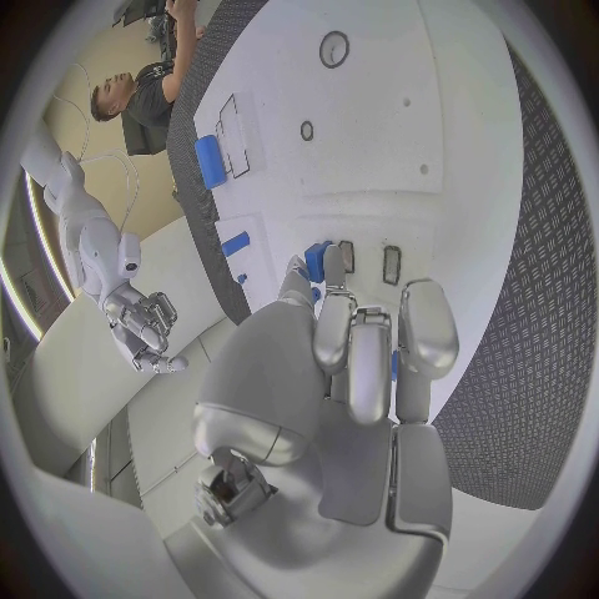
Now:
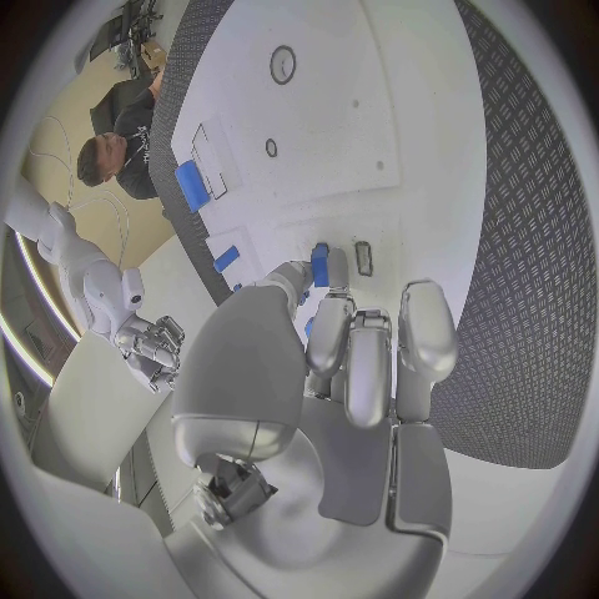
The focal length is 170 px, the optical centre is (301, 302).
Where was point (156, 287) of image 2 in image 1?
[156, 266]
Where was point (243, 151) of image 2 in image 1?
[274, 131]
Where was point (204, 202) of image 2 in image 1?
[219, 182]
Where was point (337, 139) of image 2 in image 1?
[382, 134]
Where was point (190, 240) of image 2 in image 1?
[197, 220]
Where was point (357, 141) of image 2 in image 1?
[403, 140]
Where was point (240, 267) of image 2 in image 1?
[248, 256]
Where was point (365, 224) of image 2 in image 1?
[397, 228]
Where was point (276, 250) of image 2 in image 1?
[292, 243]
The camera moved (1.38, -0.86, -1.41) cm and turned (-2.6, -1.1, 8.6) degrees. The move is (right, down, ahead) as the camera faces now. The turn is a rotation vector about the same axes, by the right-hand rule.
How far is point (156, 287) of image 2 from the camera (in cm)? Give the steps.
Match in image 1: (156, 266)
Lens distortion: too large to triangulate
Depth by eye ≈ 103.9 cm
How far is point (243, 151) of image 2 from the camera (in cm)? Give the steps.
Match in image 1: (274, 131)
Lens distortion: too large to triangulate
Depth by eye ≈ 12.9 cm
